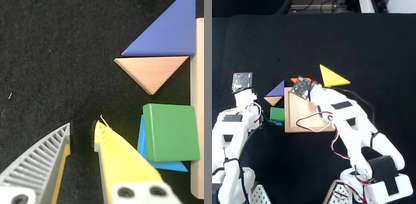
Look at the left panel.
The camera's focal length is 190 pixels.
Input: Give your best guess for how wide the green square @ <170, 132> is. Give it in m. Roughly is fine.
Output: 0.03 m.
